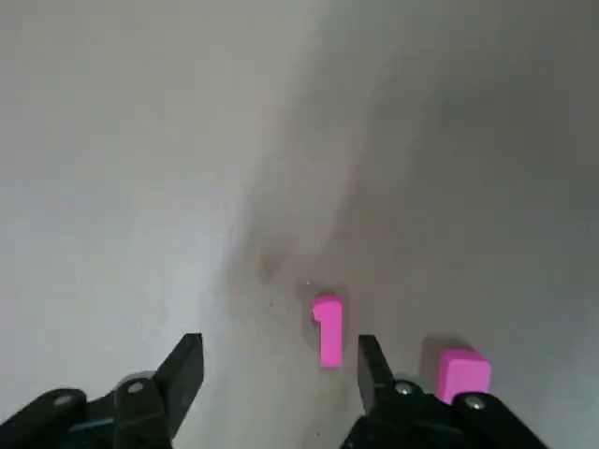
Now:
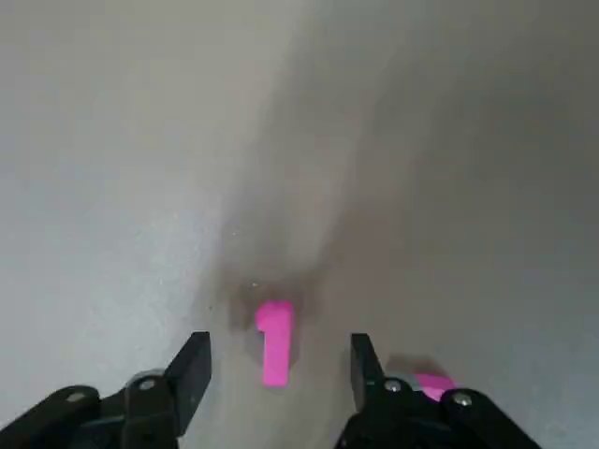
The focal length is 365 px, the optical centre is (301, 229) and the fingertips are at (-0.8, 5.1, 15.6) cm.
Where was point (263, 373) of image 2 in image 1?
[320, 357]
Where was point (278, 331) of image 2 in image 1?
[331, 320]
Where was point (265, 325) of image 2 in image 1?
[319, 316]
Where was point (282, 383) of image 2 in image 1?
[337, 365]
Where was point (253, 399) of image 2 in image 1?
[311, 380]
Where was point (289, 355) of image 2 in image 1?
[342, 340]
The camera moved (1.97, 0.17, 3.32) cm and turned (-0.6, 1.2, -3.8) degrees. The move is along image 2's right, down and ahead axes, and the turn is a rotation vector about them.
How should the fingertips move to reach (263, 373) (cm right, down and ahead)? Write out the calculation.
In image 1: (320, 357)
Lens distortion: small
Corrected for the turn = (320, 357) rotated by (0.6, -1.2, 3.8) degrees = (304, 353)
Parallax in x = 304 - 263 = 41 px
Pixels from centre = 304 - 301 = 3 px
Depth = (focal length * move right - pixels from centre * move ahead) / parallax = (365 * 1.97 - 3 * 3.32) / 41 = (719.05 - 9.96) / 41 = 709.09 / 41 = 17.3 cm
Right of the camera = (x - centre x) * depth / focal length = (263 - 301) * 17.3 / 365 = -1.8 cm
Down from the camera = (y - centre y) * depth / focal length = (373 - 229) * 17.3 / 365 = 6.8 cm
From the fingertips = (right, down, depth) - fingertips = (-1.8, 6.8, 17.3) - (-0.8, 5.1, 15.6) = (-1.0, 1.7, 1.7) cm
Between the fingers? no
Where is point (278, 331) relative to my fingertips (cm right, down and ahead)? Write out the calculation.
In image 1: (331, 320)
Lens distortion: small
Corrected for the turn = (331, 320) rotated by (0.6, -1.2, 3.8) degrees = (317, 317)
Parallax in x = 317 - 278 = 39 px
Pixels from centre = 317 - 301 = 16 px
Depth = (focal length * move right - pixels from centre * move ahead) / parallax = (365 * 1.97 - 16 * 3.32) / 39 = (719.05 - 53.12) / 39 = 665.93 / 39 = 17.1 cm
Right of the camera = (x - centre x) * depth / focal length = (278 - 301) * 17.1 / 365 = -1.1 cm
Down from the camera = (y - centre y) * depth / focal length = (331 - 229) * 17.1 / 365 = 4.8 cm
From the fingertips = (right, down, depth) - fingertips = (-1.1, 4.8, 17.1) - (-0.8, 5.1, 15.6) = (-0.3, -0.3, 1.5) cm
Between the fingers? no
